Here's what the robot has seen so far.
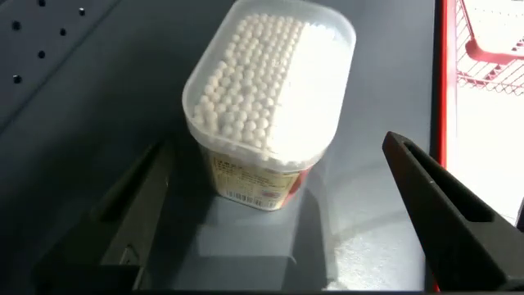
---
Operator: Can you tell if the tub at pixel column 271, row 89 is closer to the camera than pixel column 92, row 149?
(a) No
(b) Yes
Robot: b
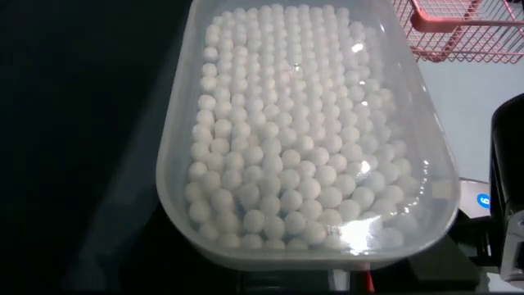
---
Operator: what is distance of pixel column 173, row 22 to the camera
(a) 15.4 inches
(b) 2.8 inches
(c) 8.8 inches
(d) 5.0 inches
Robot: c
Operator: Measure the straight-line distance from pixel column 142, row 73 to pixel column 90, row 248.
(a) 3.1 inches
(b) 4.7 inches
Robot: b
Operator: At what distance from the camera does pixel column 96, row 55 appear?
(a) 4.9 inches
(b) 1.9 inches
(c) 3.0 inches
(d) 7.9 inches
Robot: d
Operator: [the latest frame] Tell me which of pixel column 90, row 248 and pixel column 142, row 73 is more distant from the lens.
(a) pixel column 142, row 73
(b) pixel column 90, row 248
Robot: a
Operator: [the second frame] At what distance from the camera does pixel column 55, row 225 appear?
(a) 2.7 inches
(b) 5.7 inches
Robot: b
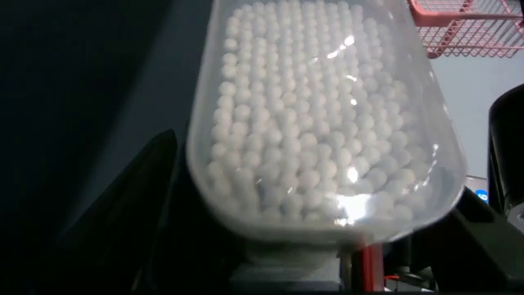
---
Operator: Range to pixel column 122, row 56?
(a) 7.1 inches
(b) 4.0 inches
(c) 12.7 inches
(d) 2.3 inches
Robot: a
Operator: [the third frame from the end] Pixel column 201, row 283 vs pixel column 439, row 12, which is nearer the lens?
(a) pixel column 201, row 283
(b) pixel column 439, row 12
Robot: a
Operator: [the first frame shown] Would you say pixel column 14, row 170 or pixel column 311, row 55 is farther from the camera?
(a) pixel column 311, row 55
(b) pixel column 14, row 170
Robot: b
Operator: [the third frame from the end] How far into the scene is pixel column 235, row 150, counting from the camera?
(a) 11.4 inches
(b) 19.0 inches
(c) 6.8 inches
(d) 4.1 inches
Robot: d
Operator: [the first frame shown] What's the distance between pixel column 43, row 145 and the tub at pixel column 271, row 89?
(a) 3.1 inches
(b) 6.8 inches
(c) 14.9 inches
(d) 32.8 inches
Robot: b
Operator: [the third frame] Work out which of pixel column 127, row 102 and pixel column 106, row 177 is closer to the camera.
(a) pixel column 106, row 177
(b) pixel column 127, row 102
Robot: a
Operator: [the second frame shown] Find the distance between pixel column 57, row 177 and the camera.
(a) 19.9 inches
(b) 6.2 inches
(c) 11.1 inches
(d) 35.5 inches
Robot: b
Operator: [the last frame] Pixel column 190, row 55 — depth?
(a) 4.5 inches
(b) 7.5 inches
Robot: b
